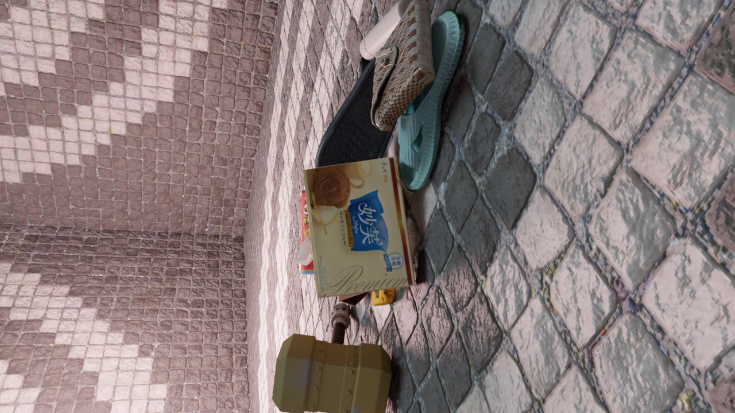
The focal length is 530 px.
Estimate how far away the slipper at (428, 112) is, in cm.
79.8
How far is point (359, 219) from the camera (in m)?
0.810
